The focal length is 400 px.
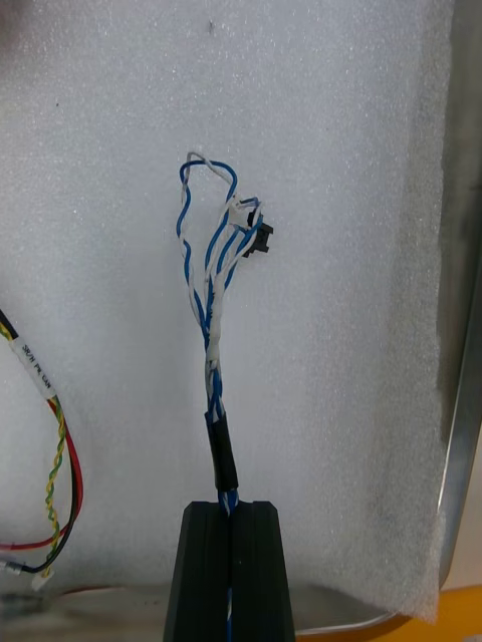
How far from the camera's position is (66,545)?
0.163 metres

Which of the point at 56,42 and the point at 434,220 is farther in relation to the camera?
the point at 434,220

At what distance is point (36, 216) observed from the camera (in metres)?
0.127

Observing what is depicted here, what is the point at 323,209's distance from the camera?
0.135 metres

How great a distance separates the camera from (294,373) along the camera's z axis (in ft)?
0.498

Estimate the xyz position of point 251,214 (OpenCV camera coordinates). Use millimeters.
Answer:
(6, -36, 132)

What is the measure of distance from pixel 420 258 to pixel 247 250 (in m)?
0.065

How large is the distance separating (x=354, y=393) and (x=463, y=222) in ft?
0.248

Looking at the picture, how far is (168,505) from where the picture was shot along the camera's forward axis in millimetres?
162

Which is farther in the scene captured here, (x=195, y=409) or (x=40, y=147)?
(x=195, y=409)

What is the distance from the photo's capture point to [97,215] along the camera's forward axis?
5.06 inches

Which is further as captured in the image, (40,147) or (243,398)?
(243,398)

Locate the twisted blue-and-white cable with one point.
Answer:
[213,330]

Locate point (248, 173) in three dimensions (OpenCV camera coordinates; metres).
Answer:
(0.005, -0.048, 0.129)

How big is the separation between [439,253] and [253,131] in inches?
3.18

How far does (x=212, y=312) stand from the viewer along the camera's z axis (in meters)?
0.139

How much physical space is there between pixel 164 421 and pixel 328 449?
69 millimetres

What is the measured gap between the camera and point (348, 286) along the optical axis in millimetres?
144
